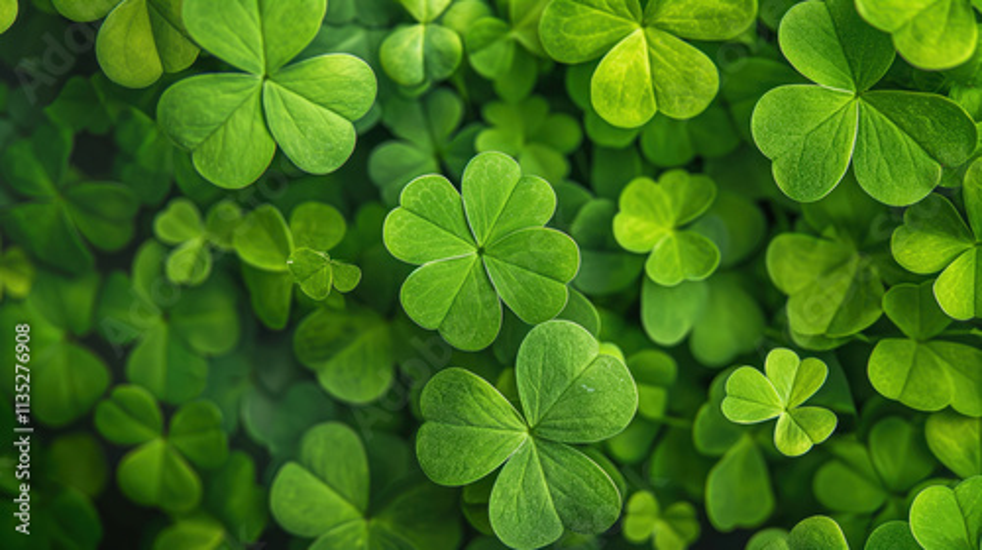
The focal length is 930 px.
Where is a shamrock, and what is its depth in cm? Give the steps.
Pixel: (480, 250)
Edges: (391, 213), (568, 291)
Size in pixels = sqrt((568 - 391)^2 + (291 - 213)^2) = 193 px
Real size ≈ 2.9 cm
Distance = focal length * real size / size in pixels = 930 * 2.9 / 193 = 14.0 cm
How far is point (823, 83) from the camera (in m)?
0.138
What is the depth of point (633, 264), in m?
0.155
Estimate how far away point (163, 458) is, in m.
0.166
